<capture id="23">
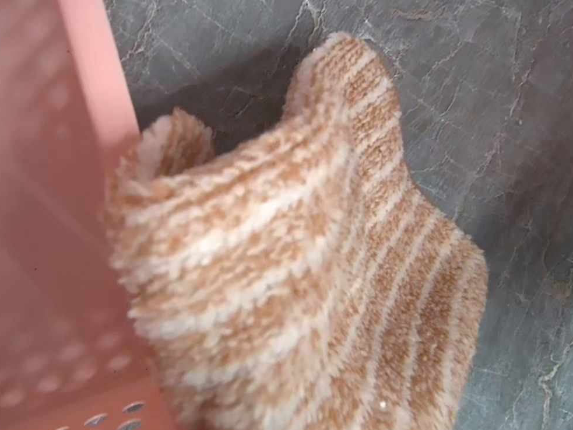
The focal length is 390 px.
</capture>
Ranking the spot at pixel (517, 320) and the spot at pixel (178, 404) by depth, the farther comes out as the spot at pixel (517, 320).
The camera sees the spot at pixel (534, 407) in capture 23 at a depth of 8.7 inches.
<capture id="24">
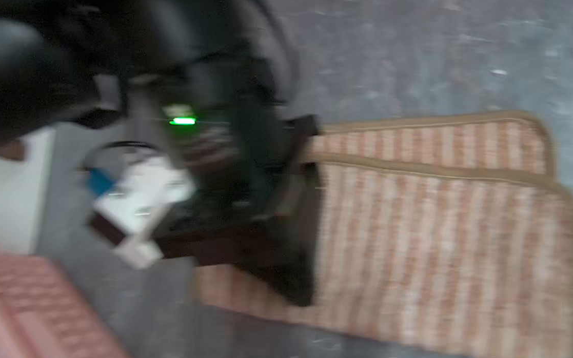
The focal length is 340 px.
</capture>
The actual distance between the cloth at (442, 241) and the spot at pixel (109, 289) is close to 11.1 inches.
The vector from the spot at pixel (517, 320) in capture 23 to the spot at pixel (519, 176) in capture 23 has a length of 2.8 inches.
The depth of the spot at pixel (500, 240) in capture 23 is 8.8 inches.
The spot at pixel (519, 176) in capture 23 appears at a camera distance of 9.0 inches.
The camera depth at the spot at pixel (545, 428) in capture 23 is 8.8 inches.
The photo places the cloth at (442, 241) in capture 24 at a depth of 8.0 inches.
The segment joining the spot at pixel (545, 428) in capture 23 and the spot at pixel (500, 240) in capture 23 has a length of 3.7 inches.
